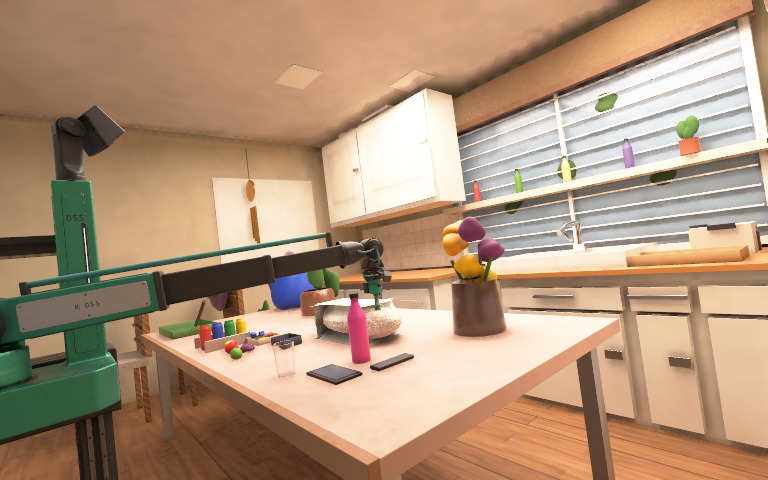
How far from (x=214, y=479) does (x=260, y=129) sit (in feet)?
11.581

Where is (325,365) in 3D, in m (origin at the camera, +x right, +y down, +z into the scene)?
(-0.207, 0.444, 1.323)

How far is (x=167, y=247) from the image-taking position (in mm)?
3982

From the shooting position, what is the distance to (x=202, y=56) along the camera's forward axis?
278.6cm

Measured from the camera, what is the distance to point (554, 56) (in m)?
3.030

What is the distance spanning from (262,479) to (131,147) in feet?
11.507

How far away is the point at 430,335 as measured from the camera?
1580 mm

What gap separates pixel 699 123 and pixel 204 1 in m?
3.239

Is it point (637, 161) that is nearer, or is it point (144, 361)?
point (637, 161)

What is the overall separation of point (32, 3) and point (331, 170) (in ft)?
9.824

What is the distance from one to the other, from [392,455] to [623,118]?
10.050ft

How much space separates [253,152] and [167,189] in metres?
1.112

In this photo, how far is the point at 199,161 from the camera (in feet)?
14.051

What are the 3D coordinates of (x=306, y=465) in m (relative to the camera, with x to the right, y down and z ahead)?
(-0.436, 1.268, 2.104)

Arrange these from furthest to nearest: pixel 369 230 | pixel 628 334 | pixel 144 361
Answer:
pixel 369 230 > pixel 144 361 > pixel 628 334

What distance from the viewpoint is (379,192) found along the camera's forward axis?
4.085m

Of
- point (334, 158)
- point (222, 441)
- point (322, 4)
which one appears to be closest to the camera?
point (322, 4)

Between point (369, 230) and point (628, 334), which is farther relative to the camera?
point (369, 230)

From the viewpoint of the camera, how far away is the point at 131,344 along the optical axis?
3.689m

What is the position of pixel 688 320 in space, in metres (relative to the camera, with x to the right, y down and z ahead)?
(1.526, 0.403, 1.876)

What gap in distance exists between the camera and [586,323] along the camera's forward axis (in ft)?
4.781

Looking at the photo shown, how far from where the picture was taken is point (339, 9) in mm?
2452

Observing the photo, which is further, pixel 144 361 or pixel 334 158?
pixel 334 158
